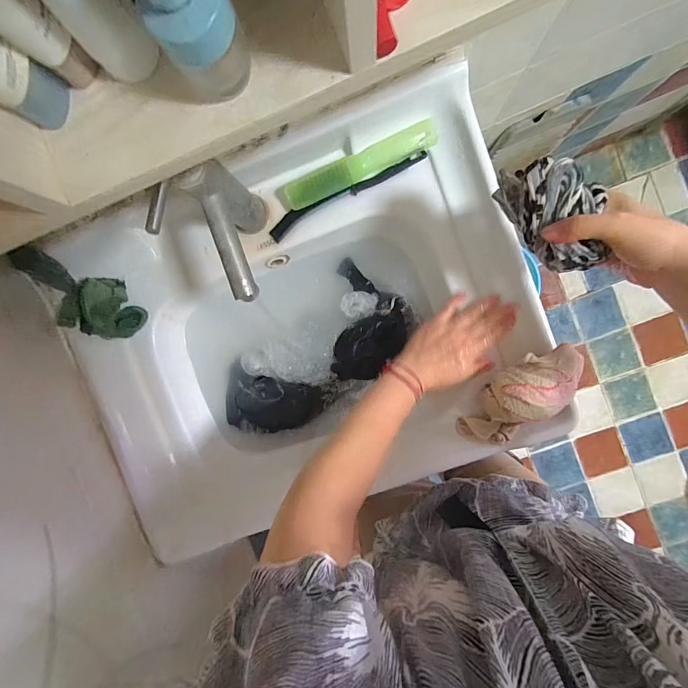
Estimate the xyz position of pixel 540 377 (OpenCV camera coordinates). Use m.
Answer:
(0.222, 0.038, 0.404)

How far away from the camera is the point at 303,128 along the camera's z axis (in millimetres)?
431

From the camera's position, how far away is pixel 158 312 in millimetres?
526

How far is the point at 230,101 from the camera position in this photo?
0.230 meters

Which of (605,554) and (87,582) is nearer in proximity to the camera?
(605,554)

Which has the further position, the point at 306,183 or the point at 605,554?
the point at 306,183

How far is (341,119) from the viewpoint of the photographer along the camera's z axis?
1.417 ft

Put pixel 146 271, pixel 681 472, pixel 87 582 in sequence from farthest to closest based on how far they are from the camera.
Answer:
pixel 681 472 > pixel 146 271 > pixel 87 582

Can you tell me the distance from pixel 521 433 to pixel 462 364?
11.3 cm

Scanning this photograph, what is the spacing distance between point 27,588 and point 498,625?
0.455 meters

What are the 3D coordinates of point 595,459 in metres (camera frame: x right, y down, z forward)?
(0.863, 0.396, 1.223)

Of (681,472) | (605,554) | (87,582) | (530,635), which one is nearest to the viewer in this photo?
(530,635)

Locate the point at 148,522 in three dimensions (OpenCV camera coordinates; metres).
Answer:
(-0.275, 0.251, 0.501)

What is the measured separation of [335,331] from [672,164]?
4.305ft

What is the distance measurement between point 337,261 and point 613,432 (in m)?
1.212

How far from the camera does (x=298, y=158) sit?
1.529 ft

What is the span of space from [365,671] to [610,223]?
0.351 m

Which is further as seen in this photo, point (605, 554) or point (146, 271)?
point (146, 271)

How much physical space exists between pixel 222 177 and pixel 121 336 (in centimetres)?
29.3

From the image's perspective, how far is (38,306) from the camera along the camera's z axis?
474mm

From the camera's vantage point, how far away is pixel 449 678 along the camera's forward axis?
0.203m

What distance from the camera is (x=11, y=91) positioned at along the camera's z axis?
200 mm

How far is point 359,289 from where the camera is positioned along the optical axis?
54.5 cm
